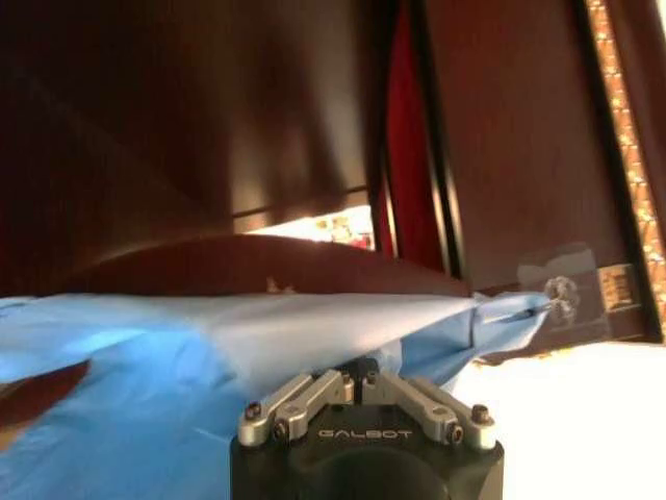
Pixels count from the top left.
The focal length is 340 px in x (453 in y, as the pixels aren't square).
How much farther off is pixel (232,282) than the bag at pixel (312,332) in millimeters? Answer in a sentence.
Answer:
With the bag at pixel (312,332) set to zero depth, pixel (232,282) sits at 57 millimeters.
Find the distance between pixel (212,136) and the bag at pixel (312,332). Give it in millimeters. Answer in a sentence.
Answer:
Between pixel (212,136) and the bag at pixel (312,332), the distance is 690 millimeters.
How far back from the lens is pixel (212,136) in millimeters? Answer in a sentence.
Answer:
Pixel (212,136) sits 792 millimeters from the camera.
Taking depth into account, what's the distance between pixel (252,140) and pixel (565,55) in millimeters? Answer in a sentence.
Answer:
Between pixel (252,140) and pixel (565,55), the distance is 697 millimeters.
